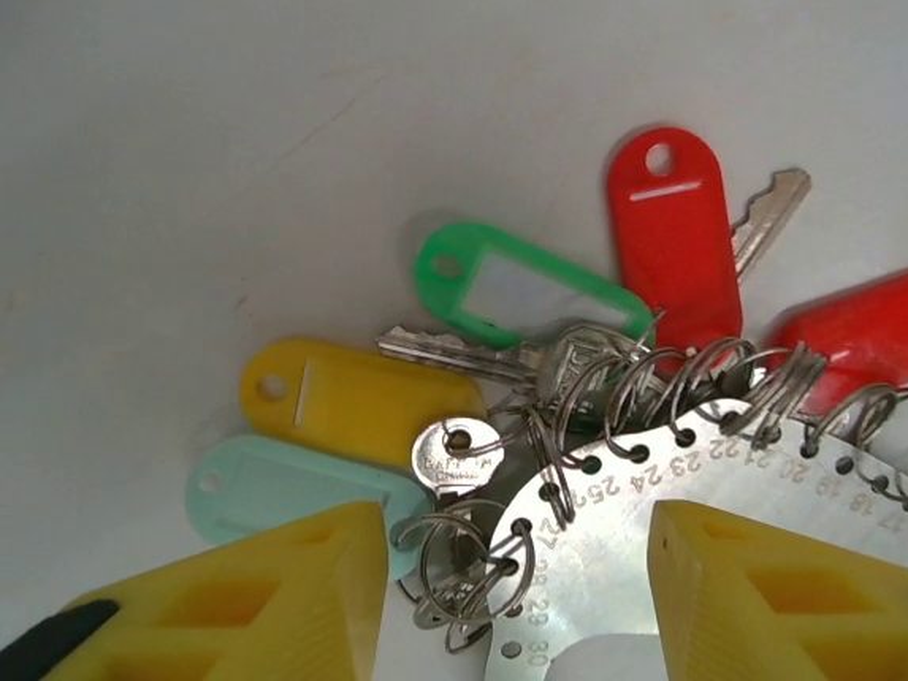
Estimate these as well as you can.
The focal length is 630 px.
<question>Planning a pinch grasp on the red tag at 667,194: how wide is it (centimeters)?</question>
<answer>About 2.2 cm.</answer>
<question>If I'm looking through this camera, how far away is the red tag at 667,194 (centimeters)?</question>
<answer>About 11.9 cm.</answer>
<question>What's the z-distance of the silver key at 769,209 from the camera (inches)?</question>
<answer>About 4.9 in.</answer>
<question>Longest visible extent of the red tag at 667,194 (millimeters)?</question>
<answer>About 43 mm.</answer>
